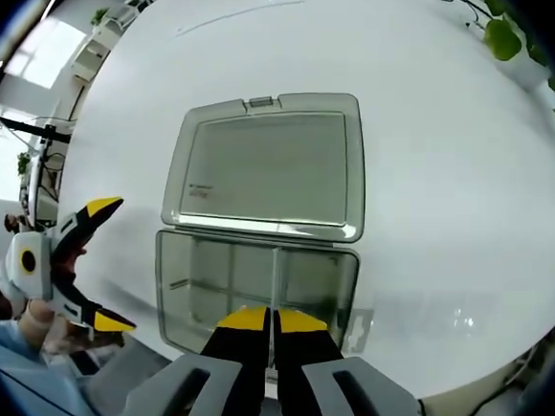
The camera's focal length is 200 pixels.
how much further is the box at <196, 272> than the lid at <267, 166> from the cam 1.4in.
Looking at this photo, what's the depth of point <225, 369>? 1.9in.
Tell me: point <113, 293> or point <239, 269>, which is nearer the camera? Point <239, 269>.
Please report the distance between the lens and point <303, 178>. 5.8in.
Which is at a greater distance from the camera, point <289, 253> or point <285, 332>? Point <289, 253>.
What distance is point <280, 150> from the camera at? 6.1in.
